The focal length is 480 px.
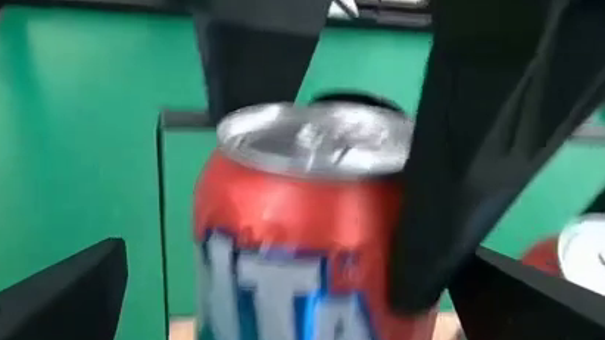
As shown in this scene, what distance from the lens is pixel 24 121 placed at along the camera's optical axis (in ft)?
1.325

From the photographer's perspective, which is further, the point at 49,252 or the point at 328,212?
the point at 49,252

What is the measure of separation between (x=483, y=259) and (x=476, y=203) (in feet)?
0.052

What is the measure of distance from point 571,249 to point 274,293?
12.0cm

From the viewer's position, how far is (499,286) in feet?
0.303

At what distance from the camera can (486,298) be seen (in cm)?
9.6

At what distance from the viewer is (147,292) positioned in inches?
12.07

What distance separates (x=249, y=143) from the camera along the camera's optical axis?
11.1cm

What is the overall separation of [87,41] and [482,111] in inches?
20.52

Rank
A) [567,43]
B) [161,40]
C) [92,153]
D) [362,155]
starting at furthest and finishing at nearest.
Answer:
[161,40], [92,153], [362,155], [567,43]

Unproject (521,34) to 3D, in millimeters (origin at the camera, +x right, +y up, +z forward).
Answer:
(33, 20, 76)

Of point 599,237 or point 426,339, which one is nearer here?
point 426,339

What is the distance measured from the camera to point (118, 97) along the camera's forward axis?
449mm

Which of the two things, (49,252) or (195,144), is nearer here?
(195,144)

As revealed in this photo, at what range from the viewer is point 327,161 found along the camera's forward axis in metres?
0.103

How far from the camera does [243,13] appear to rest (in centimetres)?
13.1

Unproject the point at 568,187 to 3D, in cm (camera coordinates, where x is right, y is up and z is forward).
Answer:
(24.0, -1.6, 46.3)

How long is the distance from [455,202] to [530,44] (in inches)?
1.13

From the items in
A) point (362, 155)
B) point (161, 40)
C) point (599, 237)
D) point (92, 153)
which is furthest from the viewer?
point (161, 40)

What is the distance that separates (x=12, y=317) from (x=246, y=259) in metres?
0.047

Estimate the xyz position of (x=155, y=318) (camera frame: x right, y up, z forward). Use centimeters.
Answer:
(-9.4, -9.5, 29.4)

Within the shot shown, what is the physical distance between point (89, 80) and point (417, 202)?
44.8 centimetres

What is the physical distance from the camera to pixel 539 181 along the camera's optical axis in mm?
463
